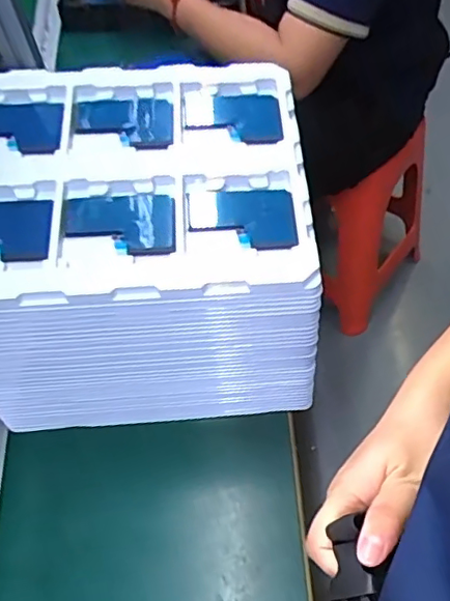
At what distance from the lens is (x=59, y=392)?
58.7 cm

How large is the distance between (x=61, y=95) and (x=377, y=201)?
83.3cm

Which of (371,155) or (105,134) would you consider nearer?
(105,134)

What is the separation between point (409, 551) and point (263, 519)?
0.325m

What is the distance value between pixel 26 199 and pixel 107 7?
66.7cm

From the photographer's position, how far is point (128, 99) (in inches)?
25.27

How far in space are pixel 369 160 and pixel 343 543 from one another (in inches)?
40.59

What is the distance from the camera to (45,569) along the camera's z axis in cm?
54.8

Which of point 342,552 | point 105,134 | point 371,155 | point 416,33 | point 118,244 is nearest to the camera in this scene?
point 342,552

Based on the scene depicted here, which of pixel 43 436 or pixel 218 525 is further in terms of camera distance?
pixel 43 436

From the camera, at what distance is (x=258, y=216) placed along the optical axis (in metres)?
0.532

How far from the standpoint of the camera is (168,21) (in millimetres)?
1071

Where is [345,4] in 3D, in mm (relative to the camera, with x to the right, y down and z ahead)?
(179, -405, 931)

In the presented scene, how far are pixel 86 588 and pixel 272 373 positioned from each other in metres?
0.268

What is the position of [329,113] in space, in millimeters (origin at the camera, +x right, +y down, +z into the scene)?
(181, -299, 1059)

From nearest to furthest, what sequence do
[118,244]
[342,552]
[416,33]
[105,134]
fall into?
[342,552]
[118,244]
[105,134]
[416,33]

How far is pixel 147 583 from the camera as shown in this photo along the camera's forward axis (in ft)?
1.746

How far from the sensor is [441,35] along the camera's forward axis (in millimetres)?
1127

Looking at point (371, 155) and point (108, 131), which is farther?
point (371, 155)

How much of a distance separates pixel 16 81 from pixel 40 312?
27.3 cm

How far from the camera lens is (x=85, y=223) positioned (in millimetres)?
542

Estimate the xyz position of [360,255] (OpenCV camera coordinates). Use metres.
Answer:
(0.318, -0.096, 1.392)

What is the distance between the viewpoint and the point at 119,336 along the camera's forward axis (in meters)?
0.528
